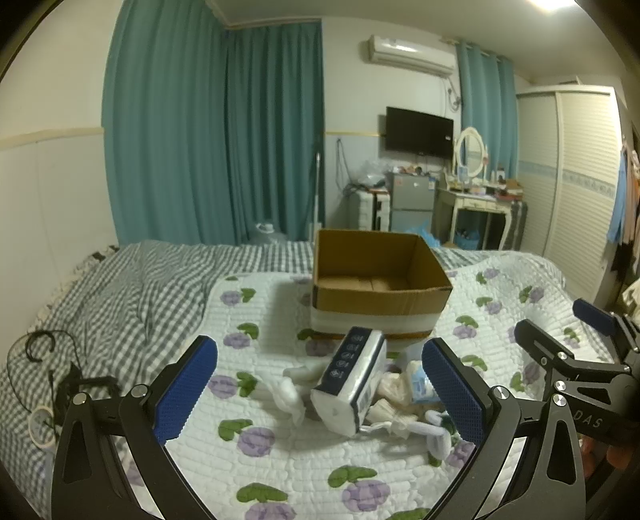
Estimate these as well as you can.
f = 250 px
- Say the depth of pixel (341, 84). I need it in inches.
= 70.0
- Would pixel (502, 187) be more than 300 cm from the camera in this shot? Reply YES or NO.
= NO.
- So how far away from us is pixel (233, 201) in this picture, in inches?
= 84.8
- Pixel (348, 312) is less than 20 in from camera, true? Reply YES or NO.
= YES.
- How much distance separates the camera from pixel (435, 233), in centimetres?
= 219.9
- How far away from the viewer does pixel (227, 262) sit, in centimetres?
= 61.0
